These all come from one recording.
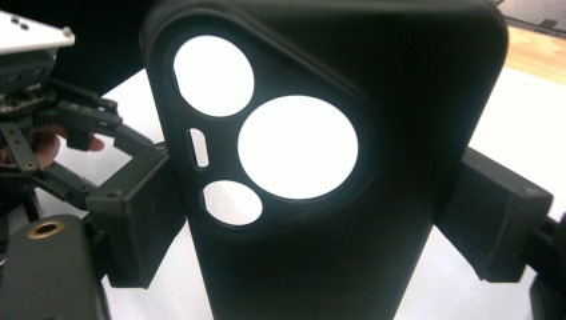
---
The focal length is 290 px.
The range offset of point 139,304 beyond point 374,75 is 200 millimeters.
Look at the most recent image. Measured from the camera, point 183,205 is 87 millimeters away.
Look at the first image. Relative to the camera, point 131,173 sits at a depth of 74 millimeters.
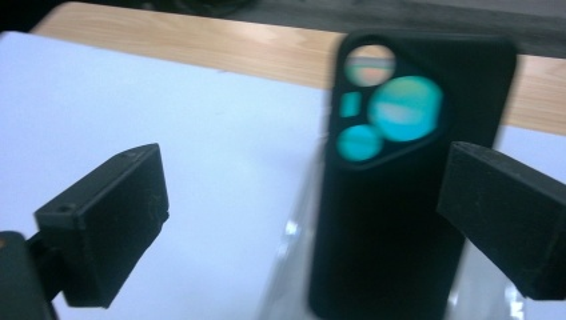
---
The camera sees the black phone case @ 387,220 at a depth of 153 millimeters.
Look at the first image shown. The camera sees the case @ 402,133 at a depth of 70 millimeters.
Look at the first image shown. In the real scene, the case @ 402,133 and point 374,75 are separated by 16 millimeters, point to point.
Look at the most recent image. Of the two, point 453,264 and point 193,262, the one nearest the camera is point 453,264.
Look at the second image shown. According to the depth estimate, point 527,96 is 252 millimeters from the camera.
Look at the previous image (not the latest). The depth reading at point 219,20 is 60 millimeters.
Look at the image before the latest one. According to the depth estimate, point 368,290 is 97 millimeters from the camera.
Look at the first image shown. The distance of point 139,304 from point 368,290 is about 248 millimeters.
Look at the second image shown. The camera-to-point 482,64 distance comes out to 127 millimeters.
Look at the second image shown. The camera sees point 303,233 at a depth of 216 millimeters.
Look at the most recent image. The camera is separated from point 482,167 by 78 millimeters.
